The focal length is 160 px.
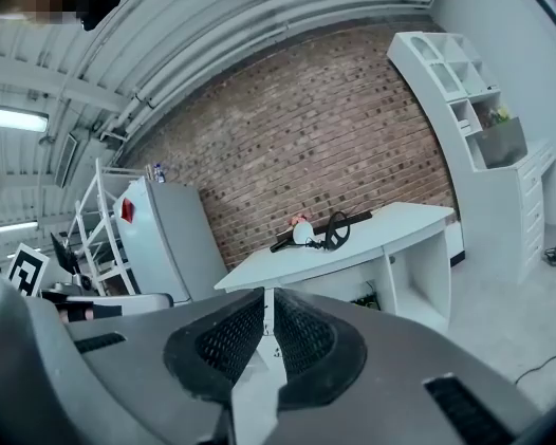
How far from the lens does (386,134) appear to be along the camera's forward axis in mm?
993

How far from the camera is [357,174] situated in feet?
3.598

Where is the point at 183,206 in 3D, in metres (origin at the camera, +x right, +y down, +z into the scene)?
(-0.721, -0.115, 1.099)

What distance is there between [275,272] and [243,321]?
67.9 cm

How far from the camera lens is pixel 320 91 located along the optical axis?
103.3cm

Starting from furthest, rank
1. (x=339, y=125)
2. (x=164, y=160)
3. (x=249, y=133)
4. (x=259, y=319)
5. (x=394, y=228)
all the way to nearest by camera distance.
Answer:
(x=164, y=160), (x=249, y=133), (x=339, y=125), (x=394, y=228), (x=259, y=319)

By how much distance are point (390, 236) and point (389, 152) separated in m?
0.824

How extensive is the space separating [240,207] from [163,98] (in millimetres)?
1382

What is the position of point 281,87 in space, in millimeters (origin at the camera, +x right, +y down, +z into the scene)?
(41, -1137, 1085)

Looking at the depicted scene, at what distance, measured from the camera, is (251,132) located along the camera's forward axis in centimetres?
120.6

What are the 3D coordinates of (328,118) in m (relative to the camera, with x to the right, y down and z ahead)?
(0.396, -0.795, 1.067)

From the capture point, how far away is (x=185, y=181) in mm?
1407

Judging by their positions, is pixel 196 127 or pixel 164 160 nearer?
pixel 196 127

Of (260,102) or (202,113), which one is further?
(202,113)

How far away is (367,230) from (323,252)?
0.839ft

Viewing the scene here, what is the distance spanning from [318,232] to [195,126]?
1.507 m

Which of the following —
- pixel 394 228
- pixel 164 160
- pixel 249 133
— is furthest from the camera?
pixel 164 160

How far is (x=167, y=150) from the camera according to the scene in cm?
140.4

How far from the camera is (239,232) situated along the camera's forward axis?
136.5 cm

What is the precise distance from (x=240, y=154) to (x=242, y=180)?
22.0 cm

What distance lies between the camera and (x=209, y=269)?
1177 mm

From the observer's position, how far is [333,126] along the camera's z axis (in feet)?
3.510
